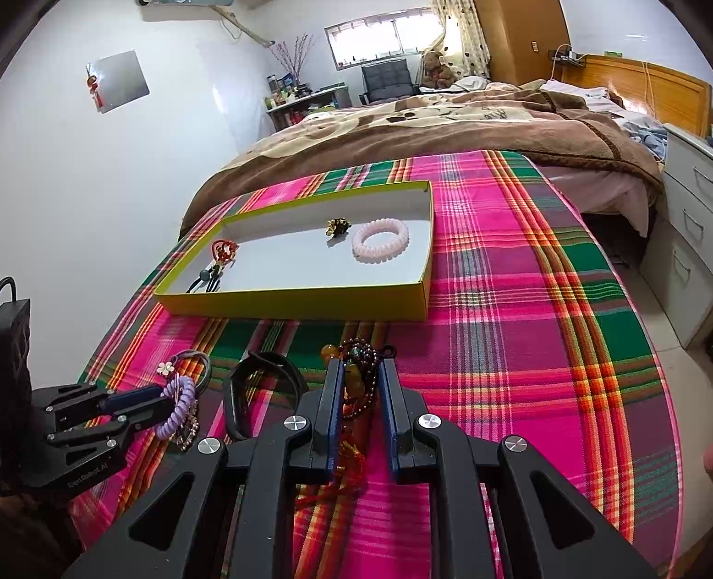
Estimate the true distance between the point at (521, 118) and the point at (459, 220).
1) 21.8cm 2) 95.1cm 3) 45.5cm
2
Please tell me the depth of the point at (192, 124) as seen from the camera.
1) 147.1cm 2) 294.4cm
1
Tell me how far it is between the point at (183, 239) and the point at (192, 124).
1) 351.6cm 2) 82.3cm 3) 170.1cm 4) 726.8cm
3
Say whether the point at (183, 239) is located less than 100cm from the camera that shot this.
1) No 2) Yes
2
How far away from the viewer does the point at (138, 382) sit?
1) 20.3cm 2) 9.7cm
1
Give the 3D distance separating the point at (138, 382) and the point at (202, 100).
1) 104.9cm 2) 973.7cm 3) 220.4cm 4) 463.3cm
3
